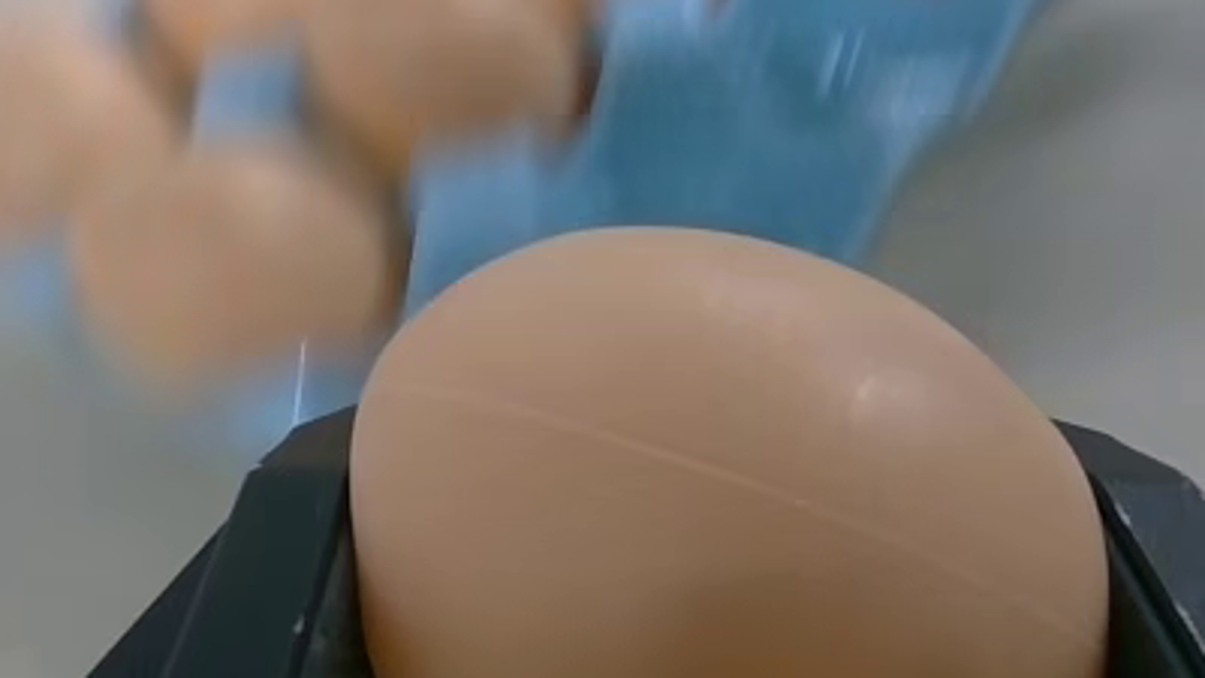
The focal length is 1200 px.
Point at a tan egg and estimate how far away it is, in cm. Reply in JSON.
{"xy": [236, 257], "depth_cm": 15.0}
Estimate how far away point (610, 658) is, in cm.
6.7
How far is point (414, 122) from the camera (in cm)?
16.5
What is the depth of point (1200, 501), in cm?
7.7
